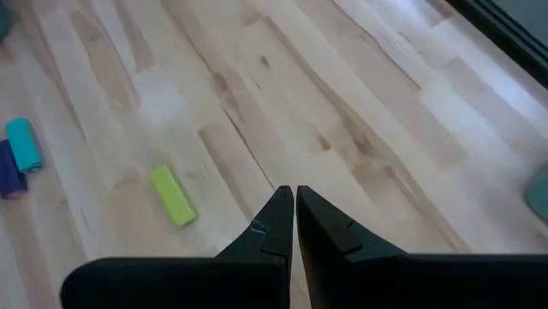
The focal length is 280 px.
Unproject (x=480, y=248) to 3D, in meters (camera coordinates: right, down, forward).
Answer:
(0.223, 0.102, 0.294)

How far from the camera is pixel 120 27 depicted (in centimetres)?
42.7

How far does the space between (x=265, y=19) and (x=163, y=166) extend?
0.852ft

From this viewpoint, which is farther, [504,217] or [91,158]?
[91,158]

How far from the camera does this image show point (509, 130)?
0.335 meters

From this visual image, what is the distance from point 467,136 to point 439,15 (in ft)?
0.616

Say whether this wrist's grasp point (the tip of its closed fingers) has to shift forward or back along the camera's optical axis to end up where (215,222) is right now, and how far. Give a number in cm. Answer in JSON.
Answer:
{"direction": "forward", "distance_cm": 21.2}

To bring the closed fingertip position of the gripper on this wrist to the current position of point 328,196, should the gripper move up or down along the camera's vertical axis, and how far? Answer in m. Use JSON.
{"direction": "down", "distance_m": 0.032}

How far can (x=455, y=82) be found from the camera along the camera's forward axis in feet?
1.183

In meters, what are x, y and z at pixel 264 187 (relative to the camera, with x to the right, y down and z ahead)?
(-0.009, 0.041, 0.331)

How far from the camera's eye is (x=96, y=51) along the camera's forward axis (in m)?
0.413

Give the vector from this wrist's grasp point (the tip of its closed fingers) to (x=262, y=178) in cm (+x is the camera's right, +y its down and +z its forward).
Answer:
(-2.2, 1.3, 22.5)

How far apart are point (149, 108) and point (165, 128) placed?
40 millimetres

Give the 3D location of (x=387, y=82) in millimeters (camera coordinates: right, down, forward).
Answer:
(152, -92, 367)

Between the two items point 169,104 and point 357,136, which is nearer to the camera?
point 357,136

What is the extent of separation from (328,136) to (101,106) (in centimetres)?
31.0

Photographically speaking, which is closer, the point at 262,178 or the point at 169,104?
the point at 262,178

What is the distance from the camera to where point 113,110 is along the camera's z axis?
1.241ft

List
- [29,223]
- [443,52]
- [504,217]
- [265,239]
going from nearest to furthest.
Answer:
[265,239], [504,217], [29,223], [443,52]

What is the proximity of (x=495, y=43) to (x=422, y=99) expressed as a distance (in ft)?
0.453

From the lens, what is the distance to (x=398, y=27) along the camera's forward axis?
1.296 ft

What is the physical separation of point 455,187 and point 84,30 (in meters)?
0.564

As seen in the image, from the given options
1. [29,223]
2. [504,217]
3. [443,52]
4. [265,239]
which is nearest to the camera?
[265,239]

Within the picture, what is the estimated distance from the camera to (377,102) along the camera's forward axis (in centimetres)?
35.8

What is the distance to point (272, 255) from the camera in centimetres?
5.9

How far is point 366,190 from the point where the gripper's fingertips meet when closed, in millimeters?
236

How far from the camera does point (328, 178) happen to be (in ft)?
1.081
